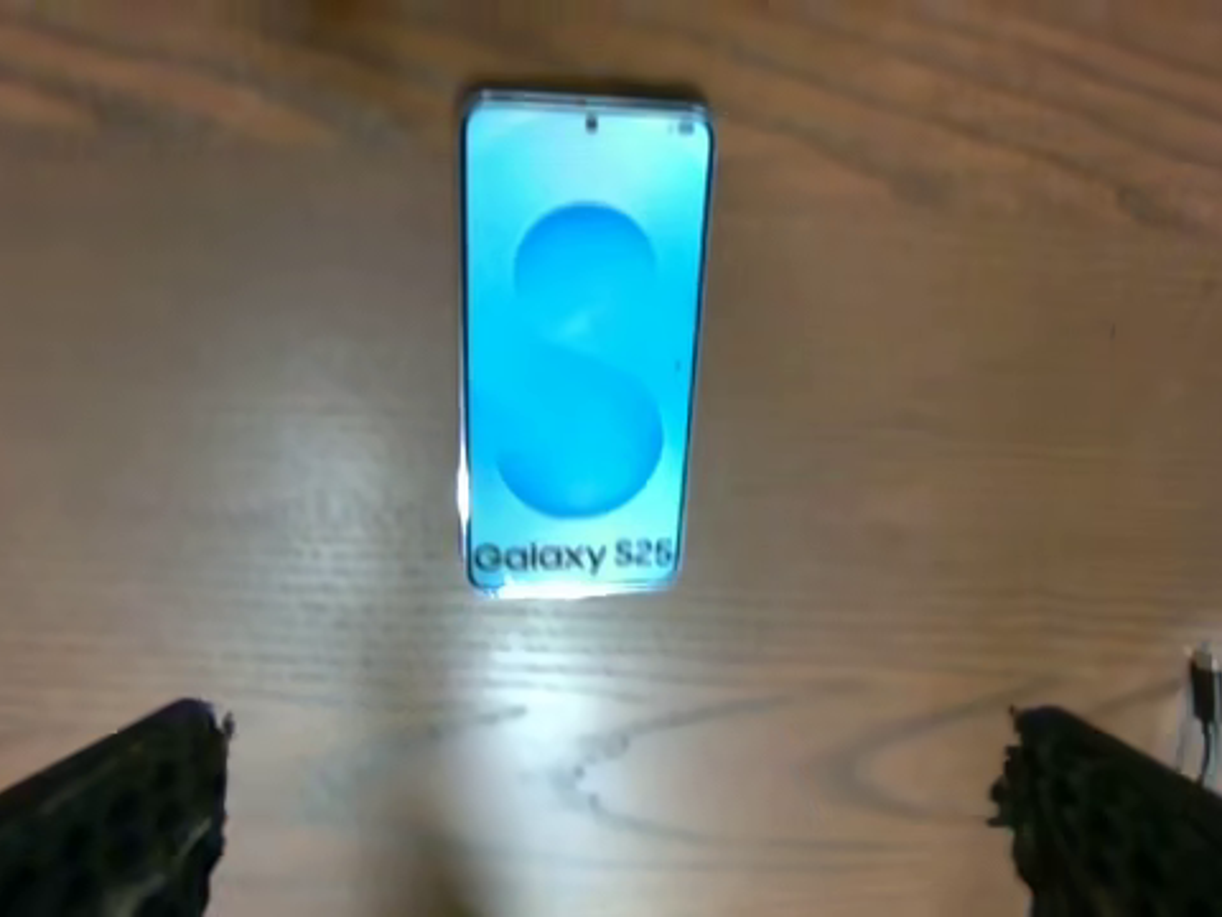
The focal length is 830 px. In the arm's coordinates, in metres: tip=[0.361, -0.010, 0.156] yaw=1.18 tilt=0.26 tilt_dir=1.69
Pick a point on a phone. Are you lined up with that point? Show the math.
Phone: pixel (586, 166)
Going straight down, the gripper lands at: (489, 401)
Error right in the image ≈ 0.028 m
Error up in the image ≈ 0.064 m
Image right, in the arm's axes = (cos(yaw), sin(yaw)) = (cos(1.18), sin(1.18)) = (0.381, 0.925)
Image up, in the arm's axes = (-sin(yaw), cos(yaw)) = (-0.925, 0.381)
Move = error right * image right + error up * image up = 0.028 * (0.381, 0.925) + 0.064 * (-0.925, 0.381) = (-0.049, 0.050) m
Target = tip + move = (0.361, -0.010) + (-0.049, 0.050) = (0.312, 0.040) m
Distance to move = sqrt((-0.049)^2 + 0.050^2) = 0.070 m
Lined up (within 0.02 m)? 0.070 >= 0.02, so no
